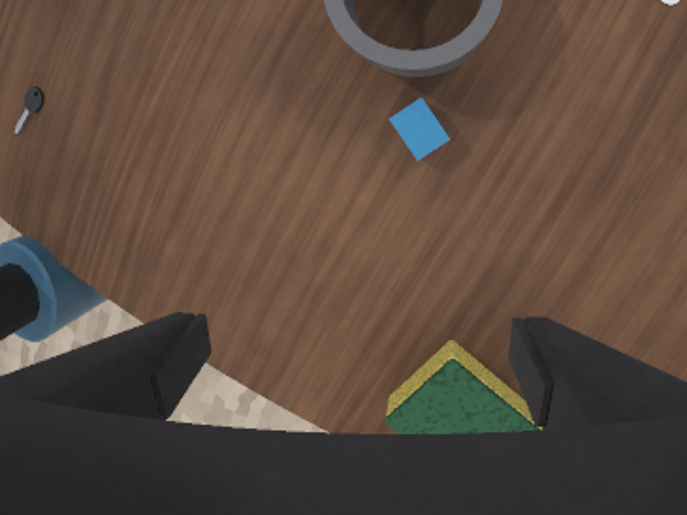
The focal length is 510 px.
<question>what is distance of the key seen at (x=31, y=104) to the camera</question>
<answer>13.5 inches.</answer>
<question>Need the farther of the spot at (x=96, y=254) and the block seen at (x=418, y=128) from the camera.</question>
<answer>The spot at (x=96, y=254).</answer>
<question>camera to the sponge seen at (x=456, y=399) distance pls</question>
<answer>12.2 inches.</answer>
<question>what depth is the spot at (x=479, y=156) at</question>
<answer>11.8 inches.</answer>
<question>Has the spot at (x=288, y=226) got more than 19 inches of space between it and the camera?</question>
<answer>No.</answer>
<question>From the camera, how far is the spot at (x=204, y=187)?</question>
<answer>13.3 inches.</answer>
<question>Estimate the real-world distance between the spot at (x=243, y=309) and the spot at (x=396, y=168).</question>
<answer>5.8 inches.</answer>
